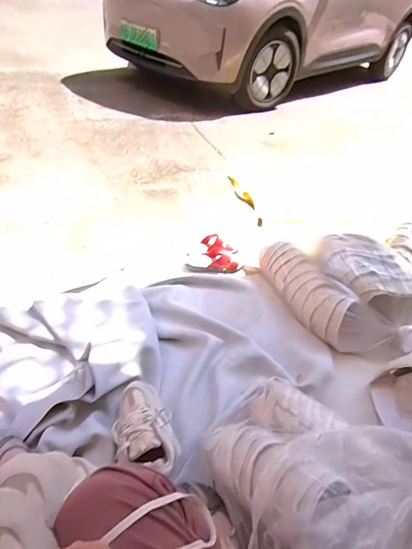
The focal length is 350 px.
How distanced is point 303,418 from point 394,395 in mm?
366

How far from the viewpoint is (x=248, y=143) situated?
7.870 feet

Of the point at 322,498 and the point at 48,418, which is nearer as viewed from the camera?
the point at 322,498

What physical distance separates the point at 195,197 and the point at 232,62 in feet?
4.443

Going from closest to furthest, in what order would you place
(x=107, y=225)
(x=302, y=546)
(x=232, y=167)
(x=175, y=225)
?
(x=302, y=546)
(x=107, y=225)
(x=175, y=225)
(x=232, y=167)

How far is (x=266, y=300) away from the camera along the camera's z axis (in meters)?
1.204

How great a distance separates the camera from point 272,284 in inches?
49.60

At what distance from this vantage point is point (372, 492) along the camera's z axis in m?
0.590

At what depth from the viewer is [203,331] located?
1.066m

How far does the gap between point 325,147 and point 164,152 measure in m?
1.022

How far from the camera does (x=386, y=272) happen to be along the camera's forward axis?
3.437 ft

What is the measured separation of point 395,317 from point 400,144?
1.618 meters

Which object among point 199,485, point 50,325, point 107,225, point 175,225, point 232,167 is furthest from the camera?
point 232,167

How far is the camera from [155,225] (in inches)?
69.09

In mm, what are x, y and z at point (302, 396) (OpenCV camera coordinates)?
(223, 281, 798)

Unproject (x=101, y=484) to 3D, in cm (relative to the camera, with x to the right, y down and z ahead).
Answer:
(-12.1, 24.3, 40.0)

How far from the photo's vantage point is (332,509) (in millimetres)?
563

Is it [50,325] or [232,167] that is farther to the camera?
[232,167]

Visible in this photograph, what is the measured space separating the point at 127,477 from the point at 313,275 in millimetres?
842

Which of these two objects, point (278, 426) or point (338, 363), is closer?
point (278, 426)

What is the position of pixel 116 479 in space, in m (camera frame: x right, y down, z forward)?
(-0.105, 0.241, 0.406)

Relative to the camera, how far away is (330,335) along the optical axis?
1044 millimetres

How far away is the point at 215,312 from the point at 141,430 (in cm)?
47.0
